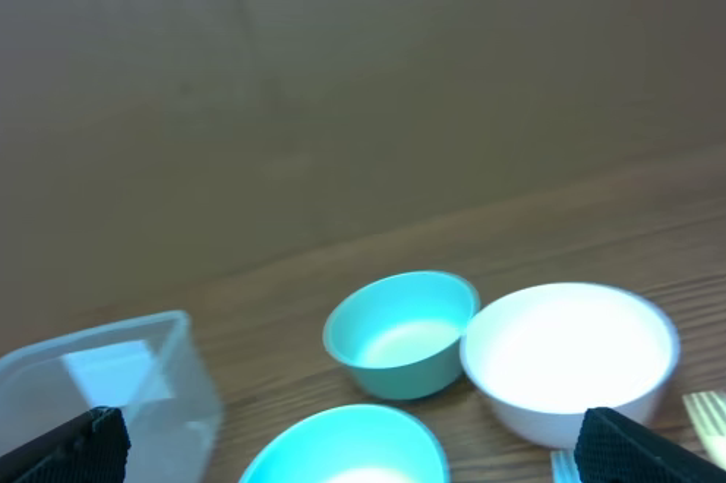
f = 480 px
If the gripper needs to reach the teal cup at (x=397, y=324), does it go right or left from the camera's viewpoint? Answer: Right.
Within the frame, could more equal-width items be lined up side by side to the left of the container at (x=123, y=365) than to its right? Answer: No.
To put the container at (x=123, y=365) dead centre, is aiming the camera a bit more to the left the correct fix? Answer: Yes.
